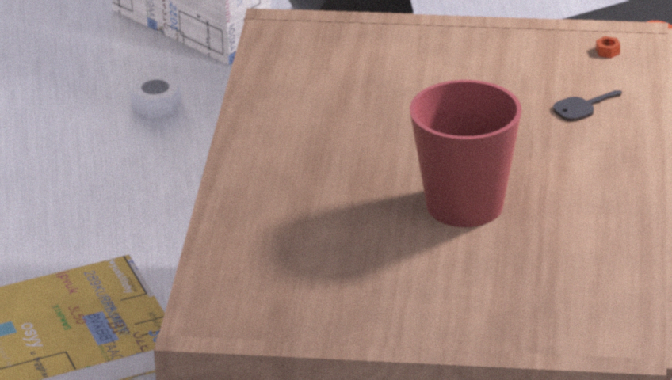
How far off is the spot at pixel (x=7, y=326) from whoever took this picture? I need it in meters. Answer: ~1.98 m
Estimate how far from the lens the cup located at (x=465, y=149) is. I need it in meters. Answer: ~1.65 m
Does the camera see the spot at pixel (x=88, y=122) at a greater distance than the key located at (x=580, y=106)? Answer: Yes
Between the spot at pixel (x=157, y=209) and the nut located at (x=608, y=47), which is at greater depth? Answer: The spot at pixel (x=157, y=209)
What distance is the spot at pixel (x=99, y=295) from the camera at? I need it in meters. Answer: ~2.01 m
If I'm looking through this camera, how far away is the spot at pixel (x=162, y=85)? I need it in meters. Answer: ~2.29 m
